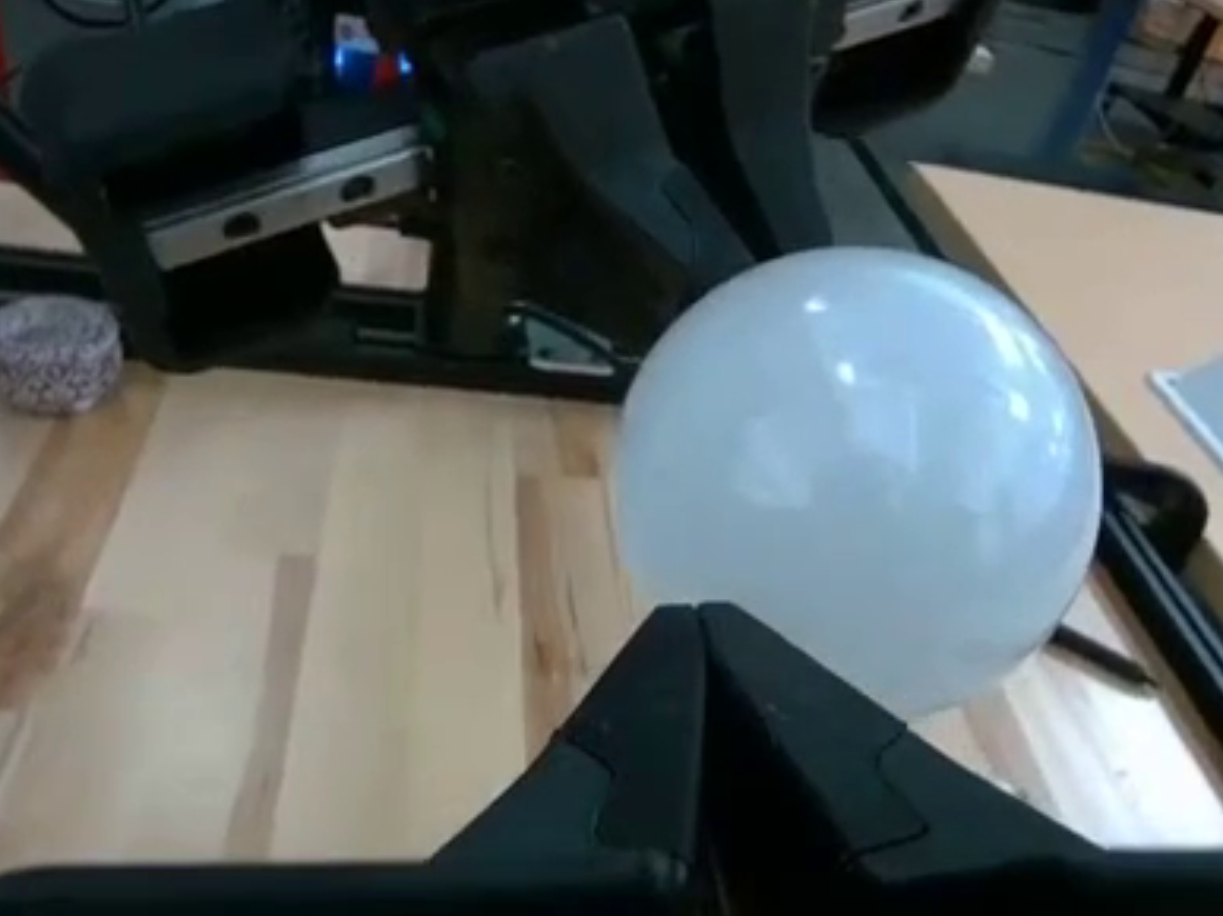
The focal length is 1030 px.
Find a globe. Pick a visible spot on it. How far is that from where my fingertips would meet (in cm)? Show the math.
Where the fingertips would meet: at (724, 647), depth ~ 10.9 cm
Globe: at (857, 450), depth ~ 11.1 cm
Forward = object depth - fingertip depth = 11.1 - 10.9 = 0.2 cm
Right of the fingertips ~ 1.5 cm
Down from the fingertips ~ -2.1 cm
Distance = sqrt(forward**2 + right**2 + down**2) = sqrt(0.2**2 + 1.5**2 + (-2.1)**2) = 2.6 cm
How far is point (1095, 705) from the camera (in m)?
0.484
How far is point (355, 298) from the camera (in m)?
0.597
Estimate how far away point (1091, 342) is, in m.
0.774
